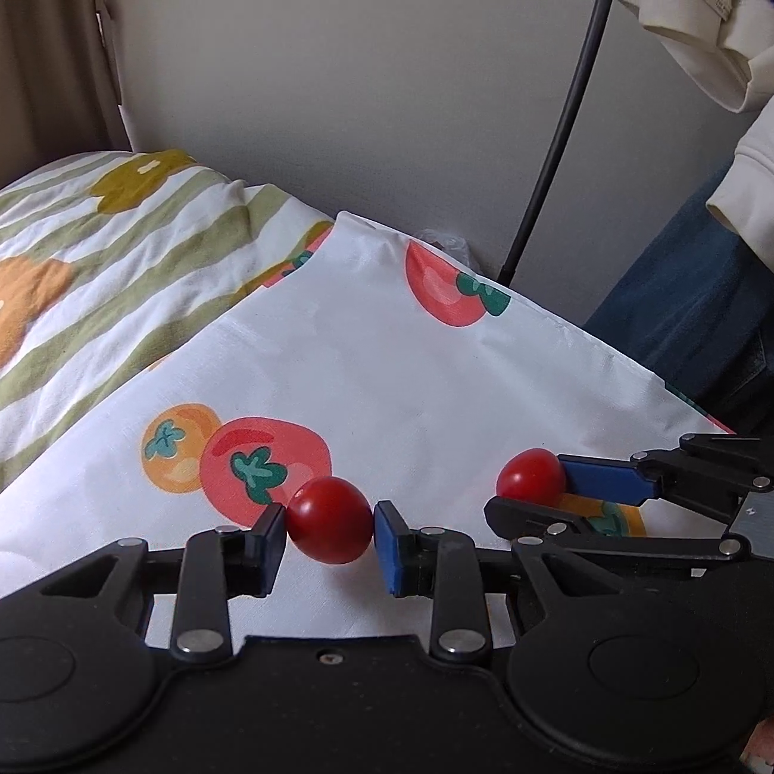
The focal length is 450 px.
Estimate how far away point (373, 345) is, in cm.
24.1
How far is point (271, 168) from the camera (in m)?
0.84
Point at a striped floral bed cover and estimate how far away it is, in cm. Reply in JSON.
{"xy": [41, 250], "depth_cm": 59.7}
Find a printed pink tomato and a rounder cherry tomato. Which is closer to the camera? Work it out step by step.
Printed pink tomato: pixel (263, 471), depth ≈ 19.7 cm
Rounder cherry tomato: pixel (330, 520), depth ≈ 14.1 cm
Comparison: 14.1 < 19.7
Closer: rounder cherry tomato
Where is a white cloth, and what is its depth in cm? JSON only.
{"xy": [399, 370], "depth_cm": 23.2}
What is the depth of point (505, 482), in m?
0.18
